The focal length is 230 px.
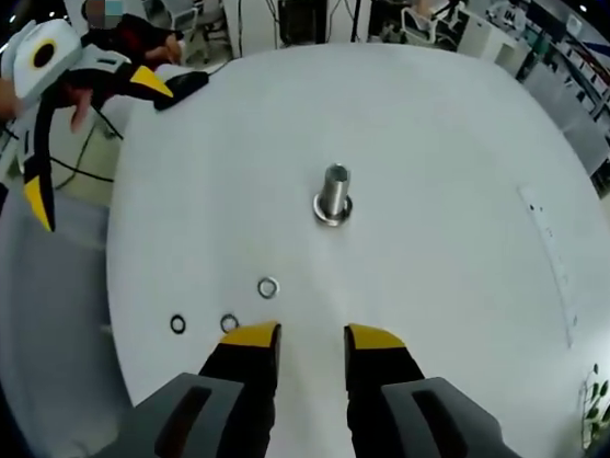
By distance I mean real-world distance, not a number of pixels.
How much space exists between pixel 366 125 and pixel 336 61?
192 mm

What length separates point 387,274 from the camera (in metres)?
0.201

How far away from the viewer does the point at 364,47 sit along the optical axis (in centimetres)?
38.7

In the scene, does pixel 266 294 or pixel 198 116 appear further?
pixel 198 116

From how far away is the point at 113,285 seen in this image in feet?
0.633

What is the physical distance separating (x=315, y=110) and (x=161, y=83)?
203 millimetres

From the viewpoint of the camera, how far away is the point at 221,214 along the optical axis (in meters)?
0.226

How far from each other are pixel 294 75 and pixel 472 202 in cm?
33.2

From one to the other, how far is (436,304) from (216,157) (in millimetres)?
288

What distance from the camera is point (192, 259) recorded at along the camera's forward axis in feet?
0.680

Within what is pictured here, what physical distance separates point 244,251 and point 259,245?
0.57 inches

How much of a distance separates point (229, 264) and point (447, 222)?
0.753 ft

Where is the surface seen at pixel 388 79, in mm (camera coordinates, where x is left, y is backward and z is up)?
(-148, -331, 263)

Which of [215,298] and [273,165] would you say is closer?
[215,298]

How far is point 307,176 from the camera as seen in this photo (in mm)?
243

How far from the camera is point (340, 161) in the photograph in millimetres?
252

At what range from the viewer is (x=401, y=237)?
0.215 m

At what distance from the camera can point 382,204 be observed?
0.230 metres

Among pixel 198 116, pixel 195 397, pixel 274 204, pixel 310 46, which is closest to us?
pixel 195 397

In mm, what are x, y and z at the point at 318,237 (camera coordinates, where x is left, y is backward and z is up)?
(-12, -216, -8)

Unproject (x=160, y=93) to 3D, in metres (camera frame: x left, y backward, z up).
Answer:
(0.125, -0.148, 0.117)

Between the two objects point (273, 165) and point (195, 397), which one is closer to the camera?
point (195, 397)

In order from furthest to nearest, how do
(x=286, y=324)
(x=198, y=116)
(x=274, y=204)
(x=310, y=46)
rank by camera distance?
(x=310, y=46) > (x=198, y=116) > (x=274, y=204) > (x=286, y=324)
